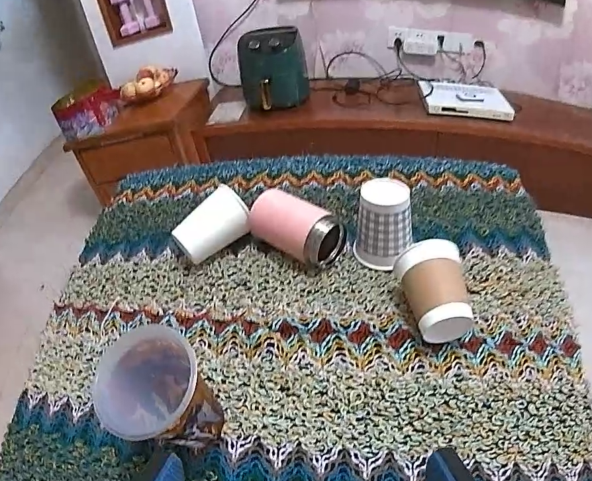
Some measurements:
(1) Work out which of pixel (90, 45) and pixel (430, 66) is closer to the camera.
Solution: Pixel (430, 66)
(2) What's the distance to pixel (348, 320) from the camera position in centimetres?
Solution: 41 centimeters
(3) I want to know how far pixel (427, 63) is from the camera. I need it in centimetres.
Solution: 154 centimeters
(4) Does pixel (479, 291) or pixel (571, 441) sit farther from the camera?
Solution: Pixel (479, 291)
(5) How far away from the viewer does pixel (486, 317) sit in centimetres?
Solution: 40 centimeters
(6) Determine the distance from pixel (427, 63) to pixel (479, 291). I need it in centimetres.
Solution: 141 centimeters
